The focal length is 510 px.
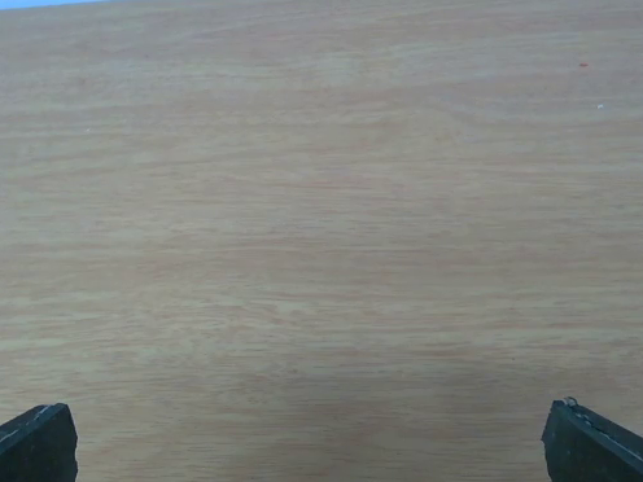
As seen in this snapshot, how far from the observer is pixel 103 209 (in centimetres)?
23.6

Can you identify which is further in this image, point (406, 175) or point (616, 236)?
point (406, 175)

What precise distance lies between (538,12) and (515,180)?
0.564 feet

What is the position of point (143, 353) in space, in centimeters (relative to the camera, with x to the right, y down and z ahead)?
(-6.5, 4.1, 18.4)

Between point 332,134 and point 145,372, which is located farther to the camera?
point 332,134

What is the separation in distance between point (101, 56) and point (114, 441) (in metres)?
0.270

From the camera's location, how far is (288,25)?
351mm

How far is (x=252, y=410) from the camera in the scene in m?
0.167

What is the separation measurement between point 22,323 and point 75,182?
84 millimetres

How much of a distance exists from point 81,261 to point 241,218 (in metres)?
0.072

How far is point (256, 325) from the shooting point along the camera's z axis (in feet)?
0.621

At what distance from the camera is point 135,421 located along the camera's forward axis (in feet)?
0.544

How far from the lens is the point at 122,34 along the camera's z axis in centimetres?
35.8

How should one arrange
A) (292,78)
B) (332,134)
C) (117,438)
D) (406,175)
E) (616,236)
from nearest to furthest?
1. (117,438)
2. (616,236)
3. (406,175)
4. (332,134)
5. (292,78)

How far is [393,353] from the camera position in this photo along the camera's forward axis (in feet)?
0.587

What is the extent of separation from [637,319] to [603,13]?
24.2cm

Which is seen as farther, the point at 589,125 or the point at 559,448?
the point at 589,125

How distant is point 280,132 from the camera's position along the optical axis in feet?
0.882

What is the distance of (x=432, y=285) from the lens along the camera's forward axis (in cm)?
19.8

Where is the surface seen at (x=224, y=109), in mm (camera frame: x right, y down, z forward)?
(-54, -74, 286)

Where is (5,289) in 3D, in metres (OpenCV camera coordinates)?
(-0.132, 0.020, 0.207)

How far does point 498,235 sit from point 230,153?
0.135 meters

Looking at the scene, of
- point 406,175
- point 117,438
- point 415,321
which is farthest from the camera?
point 406,175
